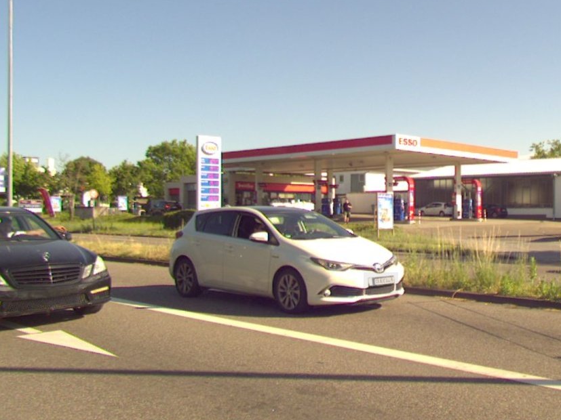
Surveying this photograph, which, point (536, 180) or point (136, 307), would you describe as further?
point (536, 180)

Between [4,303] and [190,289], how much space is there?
2668mm

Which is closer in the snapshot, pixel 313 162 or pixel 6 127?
pixel 6 127

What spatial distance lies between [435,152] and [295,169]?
19375mm

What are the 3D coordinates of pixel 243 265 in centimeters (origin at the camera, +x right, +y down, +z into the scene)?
(-51, 78, 1005)

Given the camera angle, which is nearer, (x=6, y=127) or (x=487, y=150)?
(x=6, y=127)

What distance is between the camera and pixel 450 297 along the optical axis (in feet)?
34.2

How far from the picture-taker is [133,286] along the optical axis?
13561 millimetres

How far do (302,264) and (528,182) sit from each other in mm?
58231

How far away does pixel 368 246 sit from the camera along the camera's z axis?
9.88m

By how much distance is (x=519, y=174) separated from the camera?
63.6 metres

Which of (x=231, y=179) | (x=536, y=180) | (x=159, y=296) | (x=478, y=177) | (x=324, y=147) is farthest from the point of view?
(x=231, y=179)

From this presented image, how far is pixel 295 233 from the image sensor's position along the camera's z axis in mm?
11276

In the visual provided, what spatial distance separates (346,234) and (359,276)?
1.69 metres

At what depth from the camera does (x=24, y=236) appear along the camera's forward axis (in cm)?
1113

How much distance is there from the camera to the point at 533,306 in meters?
9.28

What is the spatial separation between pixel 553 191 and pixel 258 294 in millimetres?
56586

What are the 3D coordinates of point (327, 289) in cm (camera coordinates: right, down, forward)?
(64, 101, 892)

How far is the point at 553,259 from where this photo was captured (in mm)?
23811

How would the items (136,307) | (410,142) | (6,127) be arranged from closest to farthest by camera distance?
(136,307) → (6,127) → (410,142)

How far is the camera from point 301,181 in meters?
77.8

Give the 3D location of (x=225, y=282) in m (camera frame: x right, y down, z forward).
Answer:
(-0.77, 1.06, 10.44)

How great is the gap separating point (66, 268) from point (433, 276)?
18.7 ft
